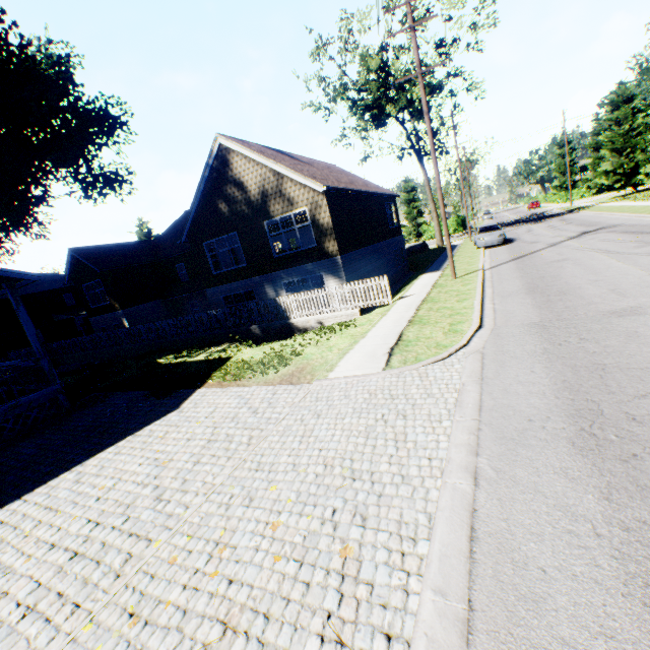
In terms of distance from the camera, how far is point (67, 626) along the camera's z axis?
339 cm

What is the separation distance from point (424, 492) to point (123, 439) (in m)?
7.08

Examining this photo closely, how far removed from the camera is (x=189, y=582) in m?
3.47

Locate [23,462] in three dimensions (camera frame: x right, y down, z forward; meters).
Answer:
(-7.26, 3.32, 7.84)

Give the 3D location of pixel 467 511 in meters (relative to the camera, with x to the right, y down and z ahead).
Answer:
(1.51, 1.98, 3.45)

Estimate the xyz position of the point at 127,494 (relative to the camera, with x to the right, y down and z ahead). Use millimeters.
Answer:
(-3300, 2825, 5430)

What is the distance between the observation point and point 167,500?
500 centimetres

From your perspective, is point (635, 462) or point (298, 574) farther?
point (635, 462)

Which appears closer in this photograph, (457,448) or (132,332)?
(457,448)

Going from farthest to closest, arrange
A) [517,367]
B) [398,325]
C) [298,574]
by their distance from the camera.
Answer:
[398,325], [517,367], [298,574]

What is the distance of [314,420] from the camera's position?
6.11 m

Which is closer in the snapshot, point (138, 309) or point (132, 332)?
point (132, 332)

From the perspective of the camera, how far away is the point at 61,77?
25.3 metres

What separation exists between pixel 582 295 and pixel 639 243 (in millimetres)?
7529

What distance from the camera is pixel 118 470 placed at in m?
6.27

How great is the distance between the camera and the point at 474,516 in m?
3.37

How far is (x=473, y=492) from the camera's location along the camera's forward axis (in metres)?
3.66

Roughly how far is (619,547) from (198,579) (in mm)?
3993

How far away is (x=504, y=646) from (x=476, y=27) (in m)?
37.5

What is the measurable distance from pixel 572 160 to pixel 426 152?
43.4 m

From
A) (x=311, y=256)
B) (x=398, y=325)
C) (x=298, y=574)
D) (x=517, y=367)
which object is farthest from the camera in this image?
(x=311, y=256)

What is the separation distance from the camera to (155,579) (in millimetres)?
3641

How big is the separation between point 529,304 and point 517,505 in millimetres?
7796
